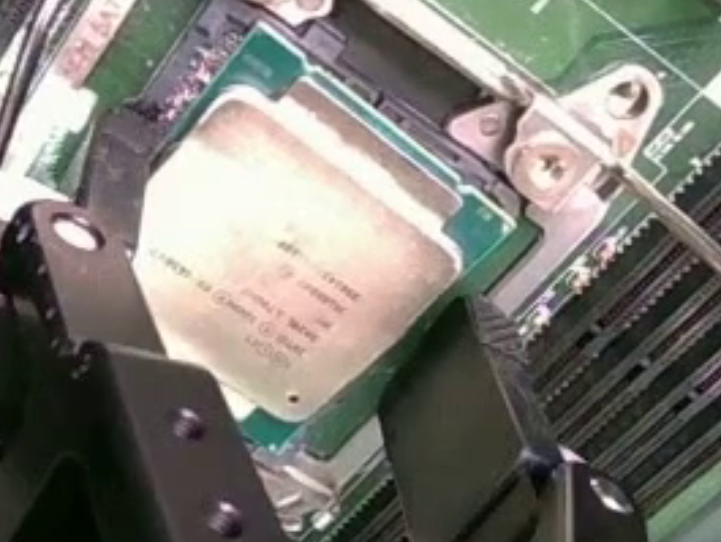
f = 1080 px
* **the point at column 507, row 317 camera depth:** 16.1 centimeters.
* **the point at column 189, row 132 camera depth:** 14.0 centimeters.
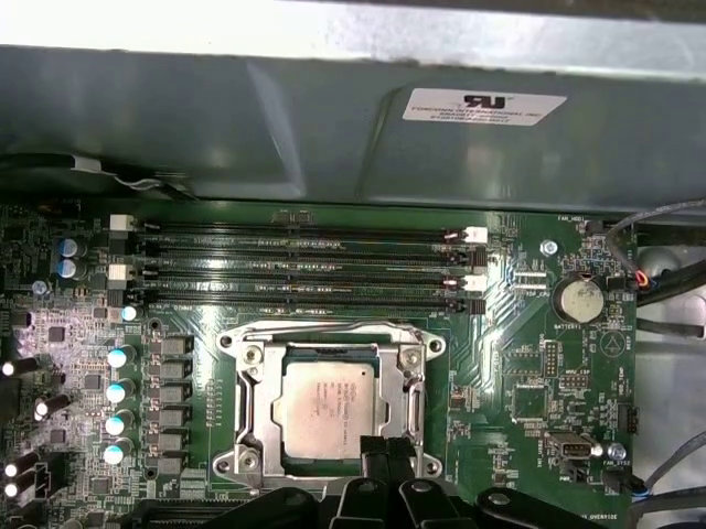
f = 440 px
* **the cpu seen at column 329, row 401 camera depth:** 18.9 centimeters.
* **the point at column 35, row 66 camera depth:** 8.5 centimeters.
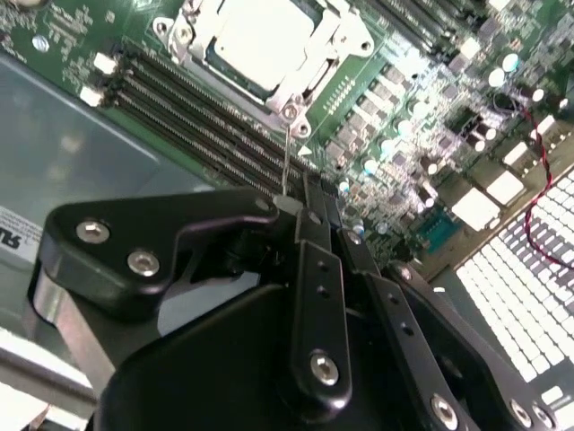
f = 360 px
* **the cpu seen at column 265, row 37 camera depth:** 18.2 centimeters.
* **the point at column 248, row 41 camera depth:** 18.3 centimeters.
